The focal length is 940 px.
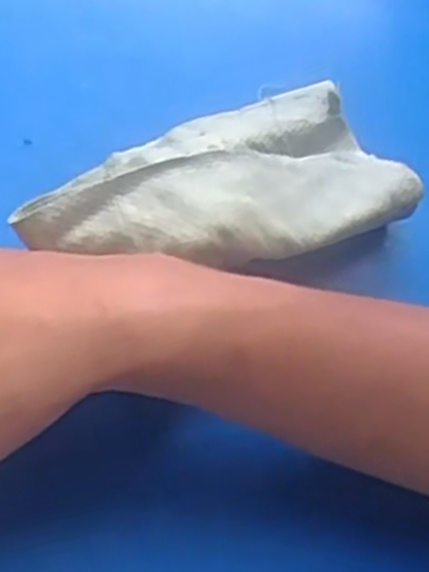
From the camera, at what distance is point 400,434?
1.008 feet

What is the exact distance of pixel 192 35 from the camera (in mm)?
417

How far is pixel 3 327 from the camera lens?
0.265 metres

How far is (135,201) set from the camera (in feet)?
1.066

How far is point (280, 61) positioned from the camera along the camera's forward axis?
0.421m

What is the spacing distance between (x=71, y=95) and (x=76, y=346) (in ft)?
0.526

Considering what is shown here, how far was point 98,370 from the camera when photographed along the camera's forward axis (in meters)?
0.271

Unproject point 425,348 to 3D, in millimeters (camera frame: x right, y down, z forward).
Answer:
(67, 19, 303)

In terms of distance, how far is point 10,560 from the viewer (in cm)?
33.0

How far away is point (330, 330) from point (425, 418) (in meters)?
0.045

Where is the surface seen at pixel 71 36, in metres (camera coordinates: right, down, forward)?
(-0.063, -0.109, 0.403)

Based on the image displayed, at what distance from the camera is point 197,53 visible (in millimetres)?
413

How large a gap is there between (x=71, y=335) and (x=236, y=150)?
0.114 metres

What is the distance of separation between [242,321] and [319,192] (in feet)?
0.321

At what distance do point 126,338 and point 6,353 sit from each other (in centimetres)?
3.3

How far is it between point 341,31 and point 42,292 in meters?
0.232

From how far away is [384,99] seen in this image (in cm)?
42.7

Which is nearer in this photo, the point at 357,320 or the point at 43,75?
the point at 357,320

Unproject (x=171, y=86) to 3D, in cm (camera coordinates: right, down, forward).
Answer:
(-1.9, -8.7, 40.3)
